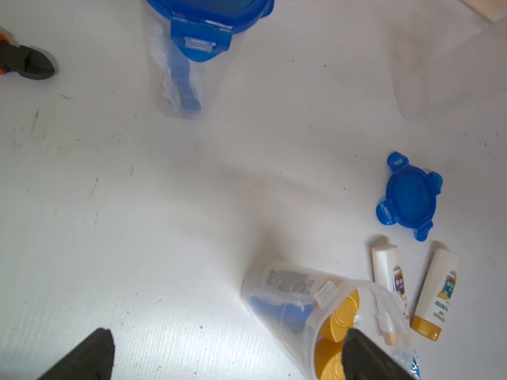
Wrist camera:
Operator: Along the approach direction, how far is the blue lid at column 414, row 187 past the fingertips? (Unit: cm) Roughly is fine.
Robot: 25
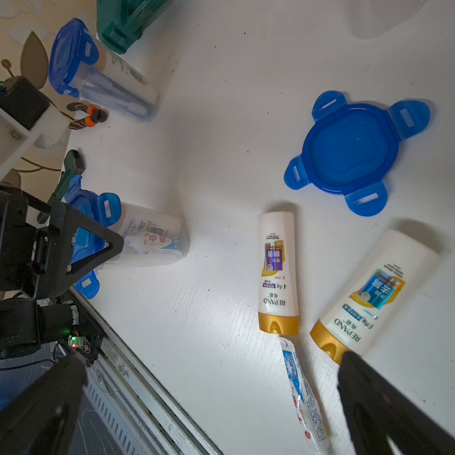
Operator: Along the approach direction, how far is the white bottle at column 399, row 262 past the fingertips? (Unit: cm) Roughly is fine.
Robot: 11
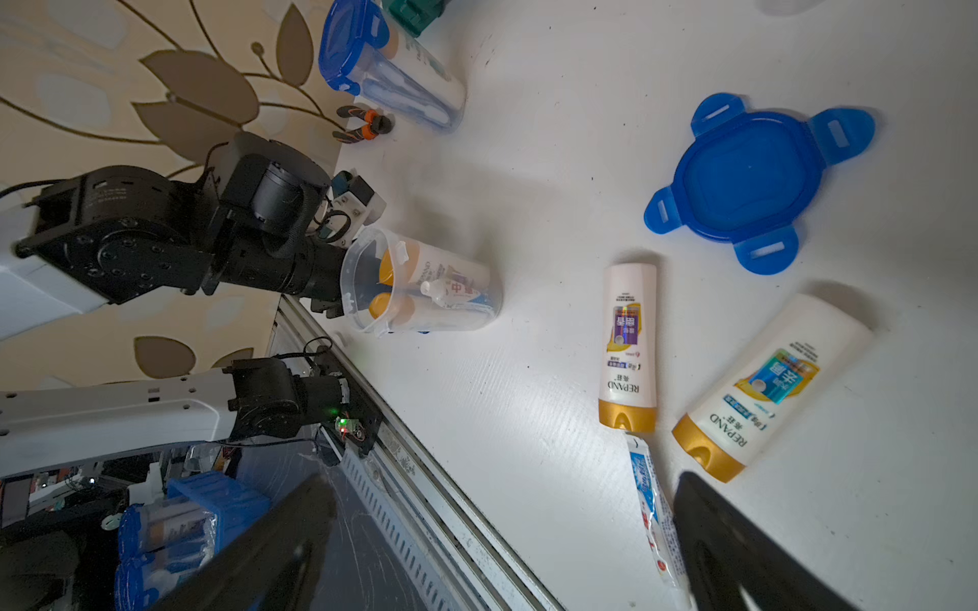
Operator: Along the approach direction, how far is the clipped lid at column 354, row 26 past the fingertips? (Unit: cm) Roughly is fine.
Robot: 32
